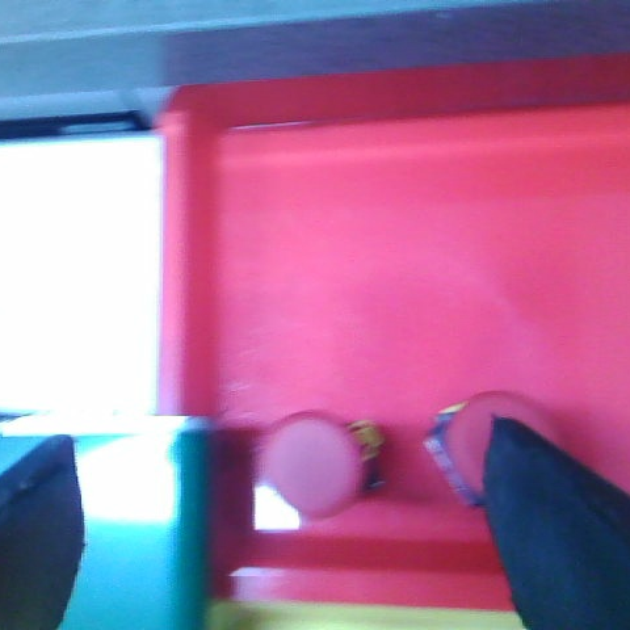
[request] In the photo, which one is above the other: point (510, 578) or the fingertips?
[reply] The fingertips
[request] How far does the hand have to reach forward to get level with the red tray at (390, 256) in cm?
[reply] 21 cm
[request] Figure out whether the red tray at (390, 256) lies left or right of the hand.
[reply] Right
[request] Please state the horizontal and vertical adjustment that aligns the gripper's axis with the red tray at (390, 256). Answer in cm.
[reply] 5 cm to the right and 2 cm down
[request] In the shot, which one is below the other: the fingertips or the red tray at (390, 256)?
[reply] The fingertips
